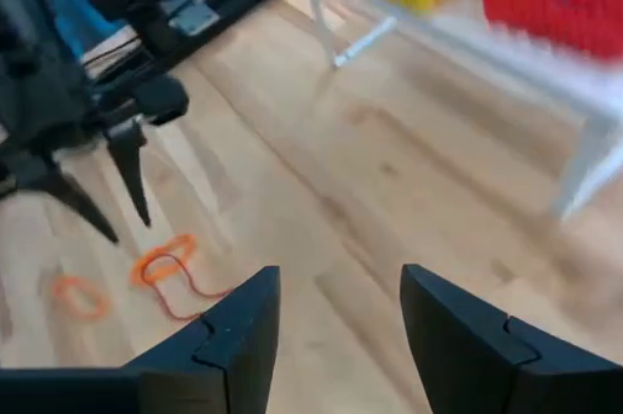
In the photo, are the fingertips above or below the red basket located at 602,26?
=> below
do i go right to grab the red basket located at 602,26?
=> yes
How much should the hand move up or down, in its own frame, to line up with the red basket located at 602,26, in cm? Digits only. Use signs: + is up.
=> 7.8
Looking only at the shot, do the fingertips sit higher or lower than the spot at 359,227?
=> lower
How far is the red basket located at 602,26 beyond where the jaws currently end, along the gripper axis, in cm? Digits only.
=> 13.8
